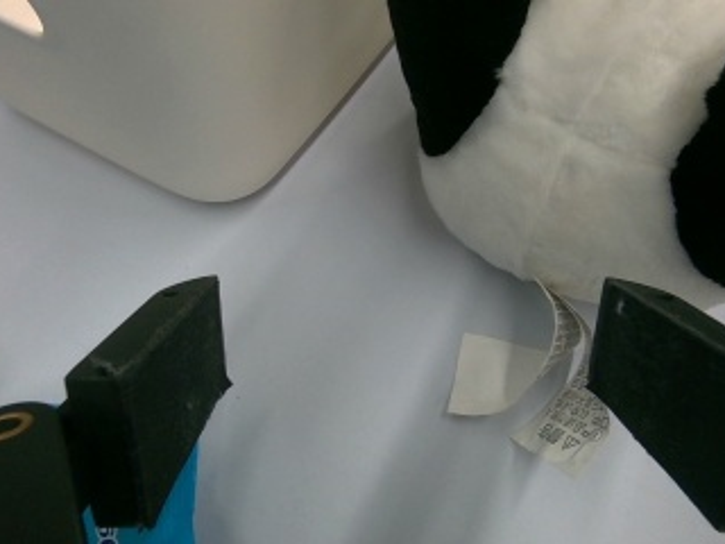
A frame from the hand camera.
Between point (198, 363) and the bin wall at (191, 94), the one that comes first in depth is point (198, 363).
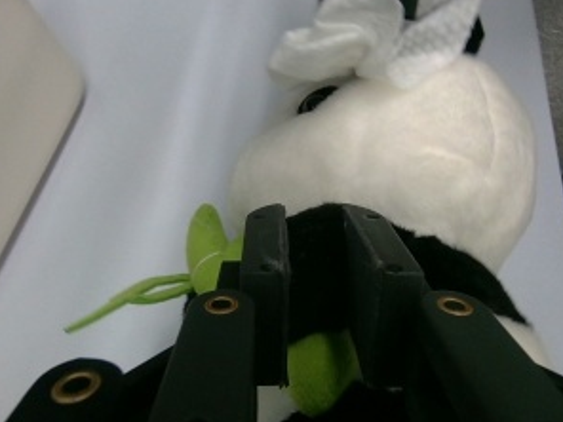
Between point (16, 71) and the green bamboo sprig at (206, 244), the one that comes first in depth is the green bamboo sprig at (206, 244).
